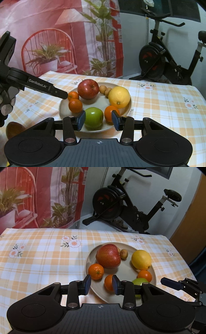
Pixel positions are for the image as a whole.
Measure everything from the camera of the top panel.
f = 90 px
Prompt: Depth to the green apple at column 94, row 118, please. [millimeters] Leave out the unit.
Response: 185

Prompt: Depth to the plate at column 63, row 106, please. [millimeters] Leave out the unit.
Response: 261

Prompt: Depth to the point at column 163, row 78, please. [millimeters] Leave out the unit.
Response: 1100

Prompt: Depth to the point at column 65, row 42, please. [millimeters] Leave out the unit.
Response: 625

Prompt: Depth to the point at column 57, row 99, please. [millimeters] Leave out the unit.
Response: 321

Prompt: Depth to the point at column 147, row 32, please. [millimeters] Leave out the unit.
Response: 1194

